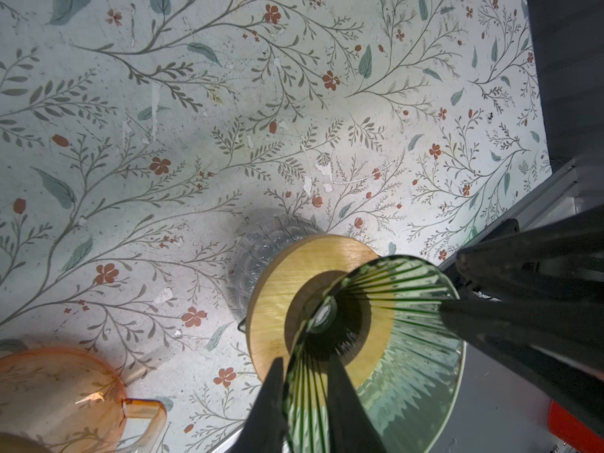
Operator: distance from camera to the surface at column 328, row 113?
Robot: approximately 26.3 centimeters
Operator: How far does the surface at column 583, row 400 lie from the point of view of this shot?
Robot: approximately 7.8 centimeters
Operator: Camera distance of the surface at column 415, row 390?
Robot: approximately 13.4 centimeters
Operator: Compute the norm of the vector from the surface at column 143, row 422 to the surface at column 328, row 113.
Robot: approximately 31.2 centimeters
